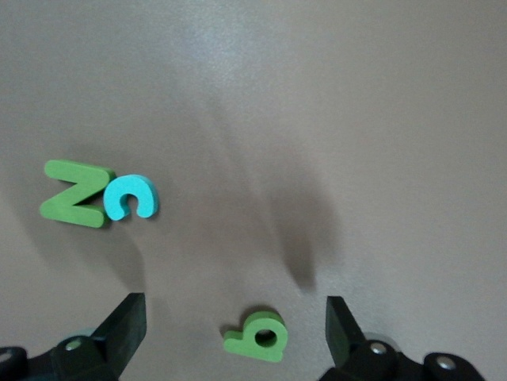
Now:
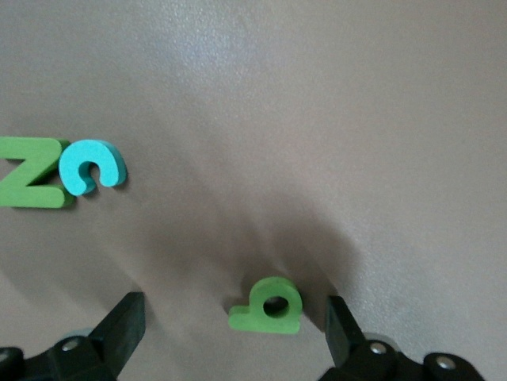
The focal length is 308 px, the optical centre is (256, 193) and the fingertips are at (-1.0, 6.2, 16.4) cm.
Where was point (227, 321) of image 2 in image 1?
[222, 343]
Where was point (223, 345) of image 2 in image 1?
[215, 362]
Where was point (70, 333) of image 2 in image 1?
[74, 333]
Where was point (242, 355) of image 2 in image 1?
[230, 373]
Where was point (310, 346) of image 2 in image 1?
[287, 373]
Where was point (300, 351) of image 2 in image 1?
[278, 376]
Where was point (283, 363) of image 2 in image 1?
out of view
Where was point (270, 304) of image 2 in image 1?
[260, 335]
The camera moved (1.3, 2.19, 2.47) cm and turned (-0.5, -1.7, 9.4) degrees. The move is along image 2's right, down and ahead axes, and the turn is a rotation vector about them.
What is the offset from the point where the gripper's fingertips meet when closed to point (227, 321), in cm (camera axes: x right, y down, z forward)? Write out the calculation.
Same point in image 1: (222, 343)
Lens distortion: small
Without the rotation = (222, 343) rotated by (0.5, 1.7, -9.4) degrees = (256, 342)
Shift in x = 256 - 227 = 29 px
Pixels from centre = 256 - 256 = 0 px
Depth = (focal length * move right - pixels from centre * move ahead) / shift = (308 * 1.3 - 0 * 2.47) / 29 = (400.4 - 0) / 29 = 400.4 / 29 = 13.8 cm
Right of the camera = (x - centre x) * depth / focal length = (227 - 256) * 13.8 / 308 = -1.3 cm
Down from the camera = (y - centre y) * depth / focal length = (321 - 193) * 13.8 / 308 = 5.7 cm
From the fingertips = (right, down, depth) - fingertips = (-1.3, 5.7, 13.8) - (-1.0, 6.2, 16.4) = (-0.3, -0.5, -2.6) cm
Between the fingers? maybe
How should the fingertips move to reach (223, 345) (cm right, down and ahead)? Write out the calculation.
Same point in image 1: (215, 362)
Lens distortion: small
Without the rotation = (215, 362) rotated by (0.5, 1.7, -9.4) degrees = (252, 362)
Shift in x = 252 - 223 = 29 px
Pixels from centre = 252 - 256 = -4 px
Depth = (focal length * move right - pixels from centre * move ahead) / shift = (308 * 1.3 - (-4) * 2.47) / 29 = (400.4 - (-9.88)) / 29 = 410.28 / 29 = 14.1 cm
Right of the camera = (x - centre x) * depth / focal length = (223 - 256) * 14.1 / 308 = -1.5 cm
Down from the camera = (y - centre y) * depth / focal length = (345 - 193) * 14.1 / 308 = 7.0 cm
From the fingertips = (right, down, depth) - fingertips = (-1.5, 7.0, 14.1) - (-1.0, 6.2, 16.4) = (-0.5, 0.8, -2.3) cm
Between the fingers? yes
